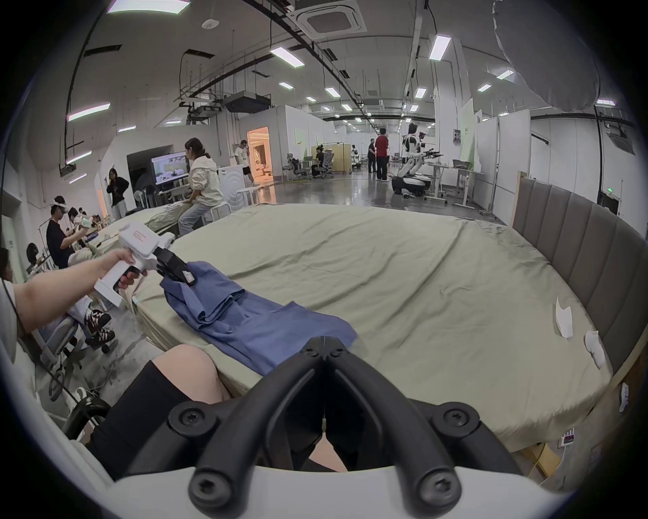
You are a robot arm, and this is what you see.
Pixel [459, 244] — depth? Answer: 64.9 cm.
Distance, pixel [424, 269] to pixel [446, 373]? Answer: 33.1 cm.
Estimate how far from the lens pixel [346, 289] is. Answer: 46.4 cm.
